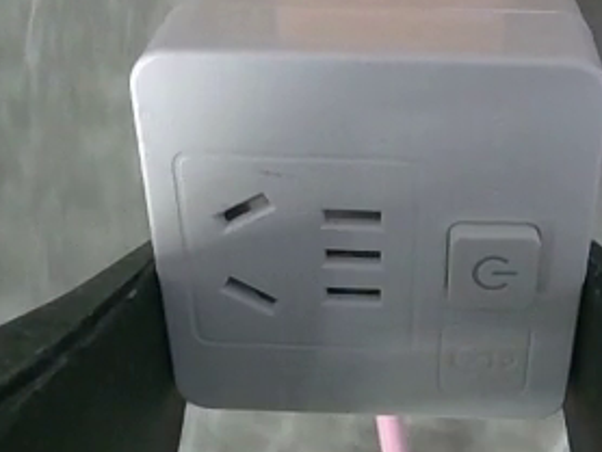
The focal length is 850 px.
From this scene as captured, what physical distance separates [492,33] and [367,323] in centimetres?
4.3

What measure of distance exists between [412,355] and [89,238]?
178 mm

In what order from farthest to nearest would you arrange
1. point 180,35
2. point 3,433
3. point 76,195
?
point 76,195 → point 180,35 → point 3,433

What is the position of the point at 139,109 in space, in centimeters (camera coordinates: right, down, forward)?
(-1.9, -1.4, 10.5)

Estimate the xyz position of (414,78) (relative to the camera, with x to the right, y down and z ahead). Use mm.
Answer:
(13, -17, 98)

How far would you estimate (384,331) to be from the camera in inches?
4.68

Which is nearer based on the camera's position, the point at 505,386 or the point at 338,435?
the point at 505,386

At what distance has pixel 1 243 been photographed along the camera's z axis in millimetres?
299

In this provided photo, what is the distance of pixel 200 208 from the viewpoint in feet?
0.367

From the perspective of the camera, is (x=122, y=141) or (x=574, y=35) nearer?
(x=574, y=35)

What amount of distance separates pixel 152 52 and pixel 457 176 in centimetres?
4.0

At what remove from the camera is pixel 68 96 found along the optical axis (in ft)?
0.822

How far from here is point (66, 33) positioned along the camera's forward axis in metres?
0.238

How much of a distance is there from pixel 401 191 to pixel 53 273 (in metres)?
0.212

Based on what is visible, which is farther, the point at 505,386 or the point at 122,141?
the point at 122,141

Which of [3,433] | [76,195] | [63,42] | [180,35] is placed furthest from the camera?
[76,195]

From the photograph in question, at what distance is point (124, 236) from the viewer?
27.1 centimetres

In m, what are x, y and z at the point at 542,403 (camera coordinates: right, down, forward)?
(0.035, 0.026, 0.123)

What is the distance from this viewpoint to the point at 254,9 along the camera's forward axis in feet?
0.368

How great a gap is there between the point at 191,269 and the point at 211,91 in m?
0.027

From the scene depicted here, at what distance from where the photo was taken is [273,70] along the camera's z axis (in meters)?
0.100

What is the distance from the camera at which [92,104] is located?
248 millimetres

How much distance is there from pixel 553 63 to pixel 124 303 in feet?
0.200
